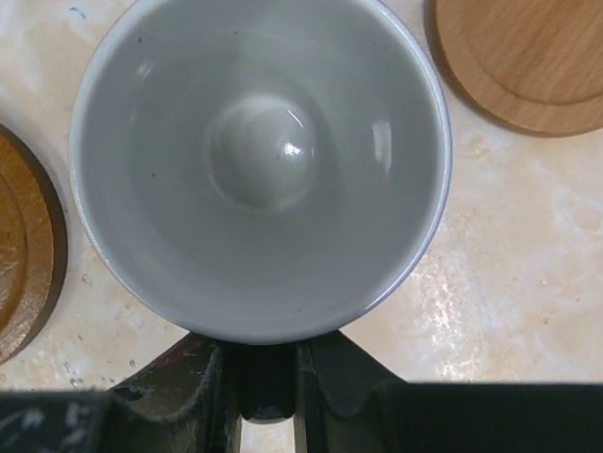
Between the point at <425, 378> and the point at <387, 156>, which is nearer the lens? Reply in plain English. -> The point at <387, 156>, it seems.
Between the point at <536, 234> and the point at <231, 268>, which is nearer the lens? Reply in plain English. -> The point at <231, 268>, it seems.
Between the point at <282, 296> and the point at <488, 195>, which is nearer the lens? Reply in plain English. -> The point at <282, 296>, it seems.
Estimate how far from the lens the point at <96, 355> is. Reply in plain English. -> Roughly 19.4 centimeters.
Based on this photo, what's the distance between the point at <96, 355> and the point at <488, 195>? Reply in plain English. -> Approximately 16.2 centimeters.
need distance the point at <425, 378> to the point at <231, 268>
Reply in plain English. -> Around 11.7 centimeters, point to point.
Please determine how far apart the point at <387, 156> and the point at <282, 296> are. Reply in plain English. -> approx 3.7 centimeters
